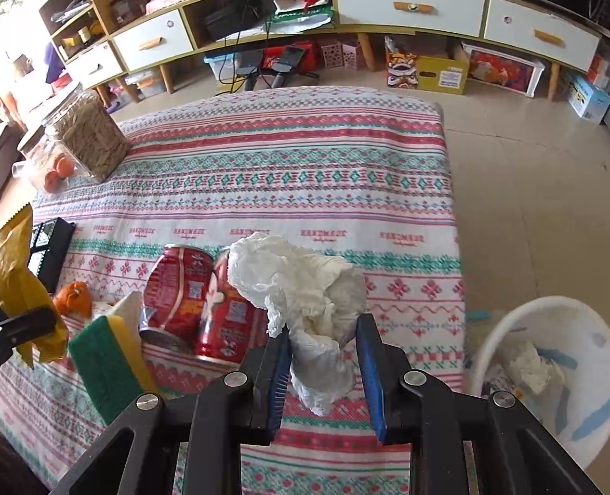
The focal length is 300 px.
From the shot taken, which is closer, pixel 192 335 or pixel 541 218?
pixel 192 335

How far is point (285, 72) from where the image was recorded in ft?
2.824

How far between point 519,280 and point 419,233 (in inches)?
17.33

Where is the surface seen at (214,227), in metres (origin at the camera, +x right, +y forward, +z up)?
(-0.092, 0.291, 0.020)

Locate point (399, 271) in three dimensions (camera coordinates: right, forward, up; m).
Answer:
(0.078, 0.239, -0.020)

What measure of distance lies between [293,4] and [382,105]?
0.791 m

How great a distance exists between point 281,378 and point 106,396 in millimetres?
193

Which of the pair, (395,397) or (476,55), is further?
(476,55)

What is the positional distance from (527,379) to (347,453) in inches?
10.14

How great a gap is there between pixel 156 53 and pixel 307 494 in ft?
4.465

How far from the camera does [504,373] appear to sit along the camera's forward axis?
29.6cm

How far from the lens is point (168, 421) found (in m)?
0.063

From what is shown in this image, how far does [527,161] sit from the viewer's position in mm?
652

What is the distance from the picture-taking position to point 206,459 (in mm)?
47

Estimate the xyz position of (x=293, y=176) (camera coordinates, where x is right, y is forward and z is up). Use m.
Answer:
(-0.013, 0.305, 0.074)

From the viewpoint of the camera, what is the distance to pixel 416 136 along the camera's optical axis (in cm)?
31.8

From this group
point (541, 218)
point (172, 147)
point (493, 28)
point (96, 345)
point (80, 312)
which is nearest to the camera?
point (96, 345)

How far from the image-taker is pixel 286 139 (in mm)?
334

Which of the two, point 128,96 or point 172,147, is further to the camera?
point 128,96

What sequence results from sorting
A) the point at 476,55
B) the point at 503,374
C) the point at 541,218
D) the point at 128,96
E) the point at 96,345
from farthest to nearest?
the point at 128,96
the point at 476,55
the point at 541,218
the point at 503,374
the point at 96,345

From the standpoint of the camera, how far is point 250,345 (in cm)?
18.7

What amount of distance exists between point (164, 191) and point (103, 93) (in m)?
1.427

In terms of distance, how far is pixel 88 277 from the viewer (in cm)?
28.6
